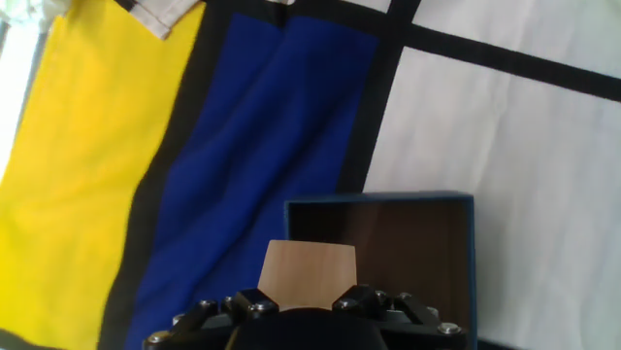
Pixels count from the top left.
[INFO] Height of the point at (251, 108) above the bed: 18 millimeters
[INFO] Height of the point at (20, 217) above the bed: 0 millimeters
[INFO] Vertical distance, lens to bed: 403 millimeters
